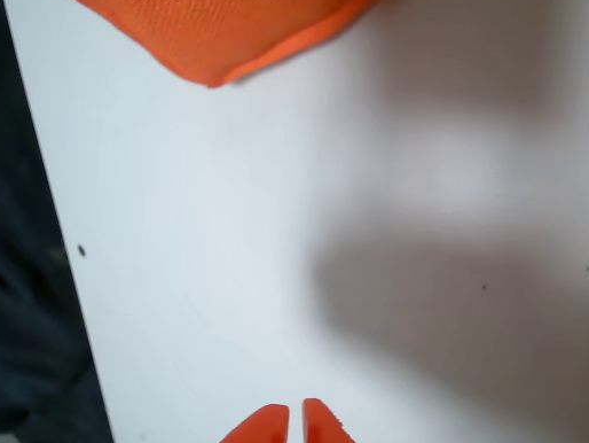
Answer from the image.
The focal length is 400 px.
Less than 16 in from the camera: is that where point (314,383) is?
Yes
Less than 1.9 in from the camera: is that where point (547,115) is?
No
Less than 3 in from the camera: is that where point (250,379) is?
No
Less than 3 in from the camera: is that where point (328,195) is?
No
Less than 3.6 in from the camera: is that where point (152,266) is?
No
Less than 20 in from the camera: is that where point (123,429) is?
Yes
